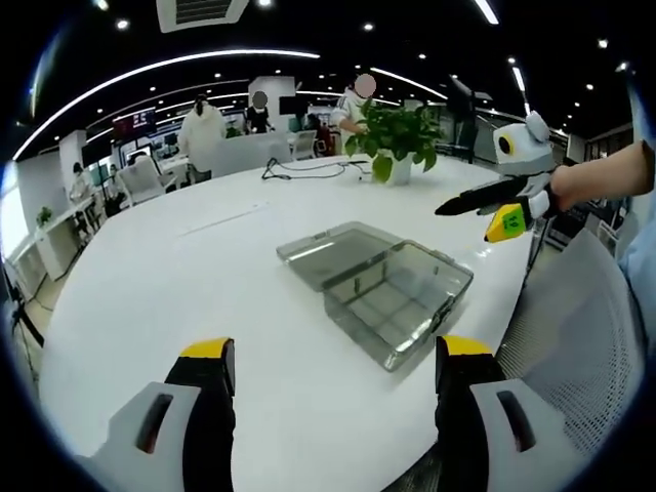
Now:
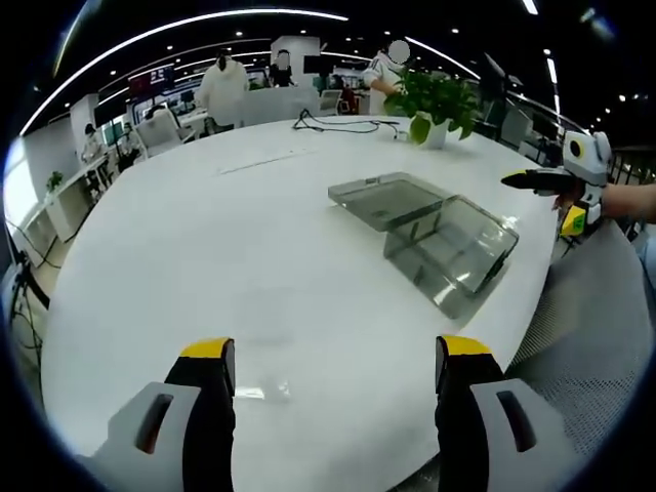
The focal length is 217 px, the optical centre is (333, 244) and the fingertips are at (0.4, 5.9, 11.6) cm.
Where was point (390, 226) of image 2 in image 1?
[323, 287]
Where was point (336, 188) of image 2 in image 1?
[284, 248]
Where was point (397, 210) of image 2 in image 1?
[338, 267]
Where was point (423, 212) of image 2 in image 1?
[361, 268]
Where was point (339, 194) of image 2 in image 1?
[286, 254]
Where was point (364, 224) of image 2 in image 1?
[305, 286]
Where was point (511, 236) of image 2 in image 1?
[465, 274]
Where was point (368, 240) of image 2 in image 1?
[313, 300]
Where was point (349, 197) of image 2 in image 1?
[295, 257]
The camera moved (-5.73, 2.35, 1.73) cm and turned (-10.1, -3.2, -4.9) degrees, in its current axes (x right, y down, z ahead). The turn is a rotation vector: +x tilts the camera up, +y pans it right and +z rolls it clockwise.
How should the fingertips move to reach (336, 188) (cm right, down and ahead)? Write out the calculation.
Same point in image 1: (284, 248)
Lens distortion: small
Corrected for the turn = (284, 248) rotated by (10.1, 3.2, 4.9) degrees = (297, 206)
Disparity in x = 297 - 336 = -39 px
Pixels from centre = 297 - 333 = -36 px
Depth = (focal length * move right - pixels from centre * move ahead) / disparity = (217 * (-5.73) - (-36) * 1.73) / (-39) = (-1243.41 - (-62.28)) / (-39) = -1181.13 / (-39) = 30.3 cm
Right of the camera: about 0.4 cm
Down from the camera: about -8.1 cm
Offset = (right, down, depth) - fingertips = (0.4, -8.1, 30.3) - (0.4, 5.9, 11.6) = (0.0, -14.0, 18.7) cm
If I closed now, would that point be between the fingertips? no
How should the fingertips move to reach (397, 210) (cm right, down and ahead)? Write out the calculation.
Same point in image 1: (338, 267)
Lens distortion: small
Corrected for the turn = (338, 267) rotated by (10.1, 3.2, 4.9) degrees = (350, 230)
Disparity in x = 350 - 397 = -47 px
Pixels from centre = 350 - 333 = 17 px
Depth = (focal length * move right - pixels from centre * move ahead) / disparity = (217 * (-5.73) - 17 * 1.73) / (-47) = (-1243.41 - 29.41) / (-47) = -1272.82 / (-47) = 27.1 cm
Right of the camera: about 8.2 cm
Down from the camera: about -4.4 cm
Offset = (right, down, depth) - fingertips = (8.2, -4.4, 27.1) - (0.4, 5.9, 11.6) = (7.8, -10.3, 15.5) cm
If I closed now, would that point be between the fingertips? no
